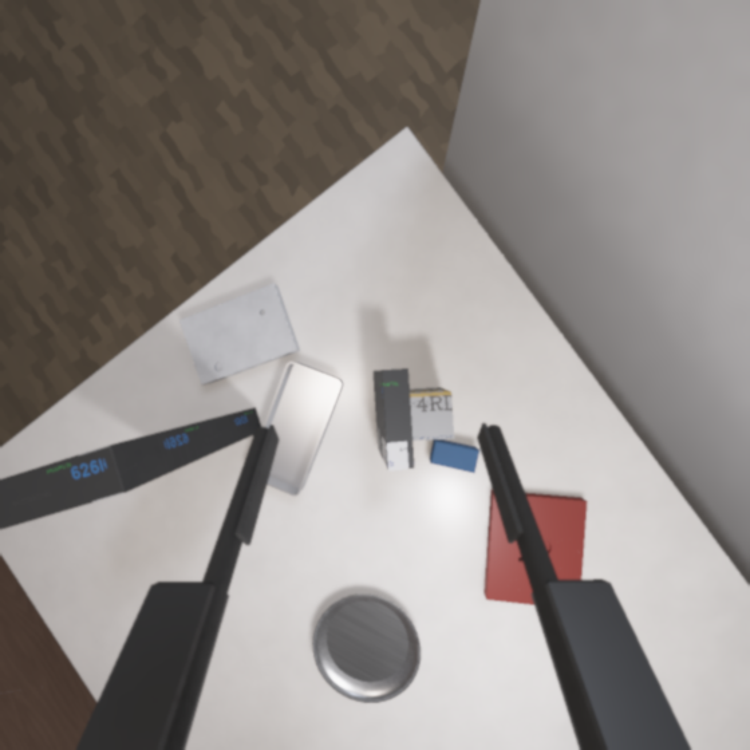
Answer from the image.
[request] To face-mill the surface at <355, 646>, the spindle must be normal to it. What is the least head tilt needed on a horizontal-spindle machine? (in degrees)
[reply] About 90°.
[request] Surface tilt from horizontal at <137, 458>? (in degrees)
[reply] About 90°.
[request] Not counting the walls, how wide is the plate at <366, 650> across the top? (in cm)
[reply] About 13.0cm.
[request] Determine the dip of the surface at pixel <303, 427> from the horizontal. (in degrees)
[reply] About 0°.
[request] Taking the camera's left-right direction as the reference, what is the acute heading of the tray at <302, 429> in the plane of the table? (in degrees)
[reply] About 69°.
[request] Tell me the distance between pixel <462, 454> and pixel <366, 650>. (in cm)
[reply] About 27.7cm.
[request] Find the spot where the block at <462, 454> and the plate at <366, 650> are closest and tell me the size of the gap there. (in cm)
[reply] About 17.5cm.
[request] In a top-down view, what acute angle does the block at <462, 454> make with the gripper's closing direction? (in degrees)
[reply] About 12°.
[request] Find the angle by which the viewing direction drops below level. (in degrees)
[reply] About 85°.
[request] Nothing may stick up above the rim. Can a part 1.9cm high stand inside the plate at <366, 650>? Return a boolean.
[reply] False
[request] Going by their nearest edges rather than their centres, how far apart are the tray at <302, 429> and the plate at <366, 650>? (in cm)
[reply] About 13.9cm.
